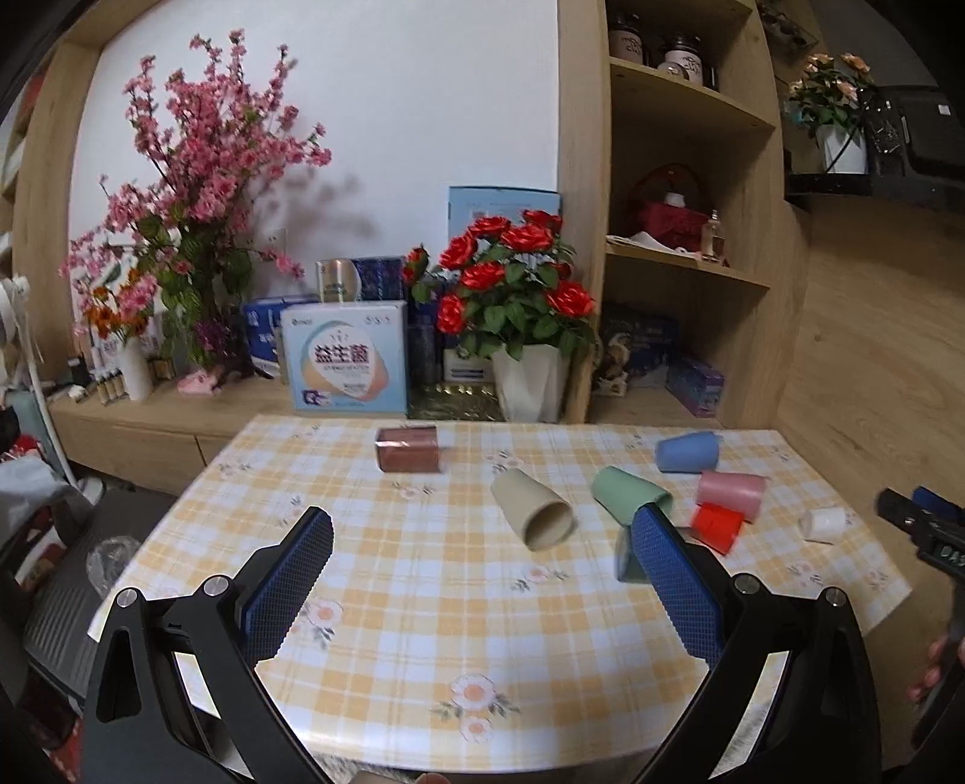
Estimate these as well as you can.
1. Pushing the blue cup near 695,453 in a straight line until it touches the beige cup near 520,494: which way does the blue cup near 695,453 travel in the camera's view, left or right?
left
2. Looking at a see-through print of this image from behind, is the blue cup near 695,453 to the left or right of the beige cup near 520,494?
left
